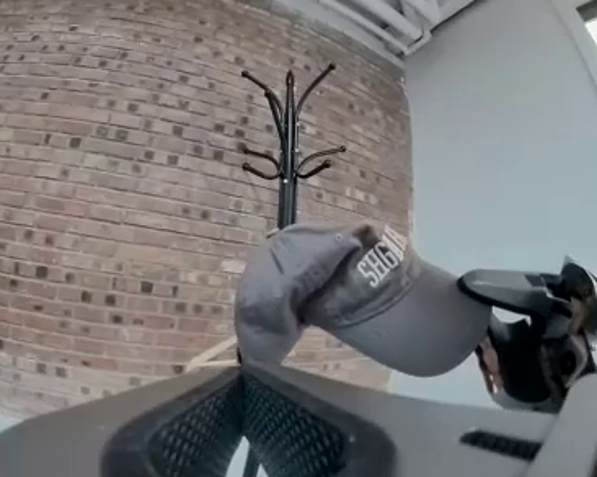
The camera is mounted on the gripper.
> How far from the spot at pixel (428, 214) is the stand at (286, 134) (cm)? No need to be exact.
108 cm
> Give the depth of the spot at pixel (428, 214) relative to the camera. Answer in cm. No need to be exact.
144 cm
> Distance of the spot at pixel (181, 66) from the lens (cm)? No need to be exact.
84 cm
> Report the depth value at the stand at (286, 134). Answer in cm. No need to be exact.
74 cm
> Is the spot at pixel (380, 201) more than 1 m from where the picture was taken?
yes
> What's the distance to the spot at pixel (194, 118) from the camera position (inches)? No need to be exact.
34 in
